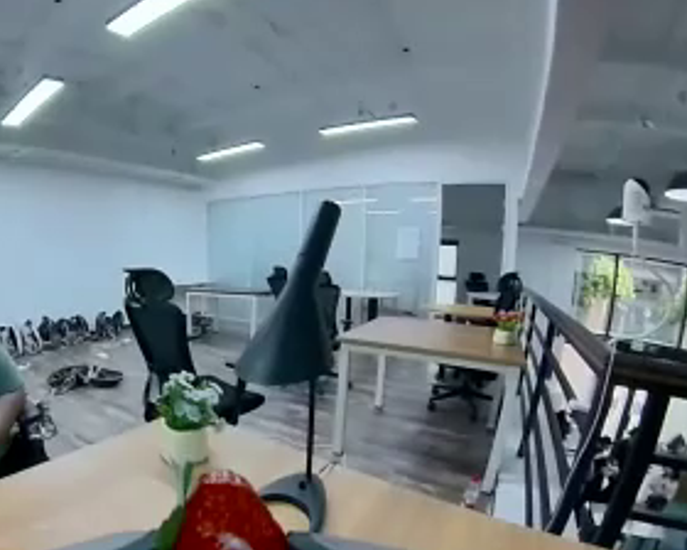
1. Who's closer to the camera, the point at [106, 185] or the red strawberry at [226, 531]?
red strawberry at [226, 531]
2. How far is the point at [423, 116] from me, looking through this camera? In m, please. Number only.
5.01
3. In terms of distance from the camera, does the point at [276, 455] exceed the point at [160, 119]?
no
